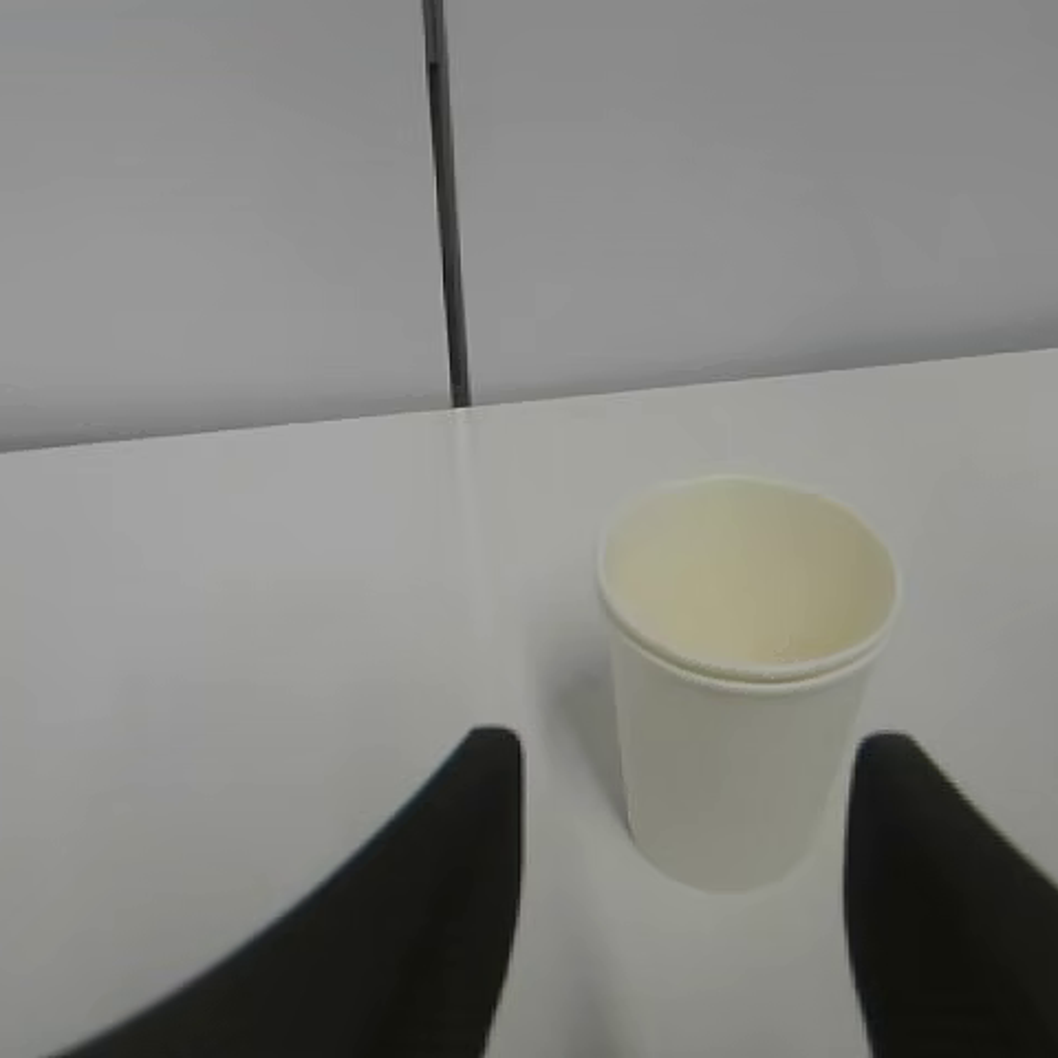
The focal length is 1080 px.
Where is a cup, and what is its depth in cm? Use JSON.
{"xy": [748, 589], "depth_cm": 29.2}
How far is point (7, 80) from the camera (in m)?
0.38
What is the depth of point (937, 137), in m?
0.49
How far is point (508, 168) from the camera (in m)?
0.43
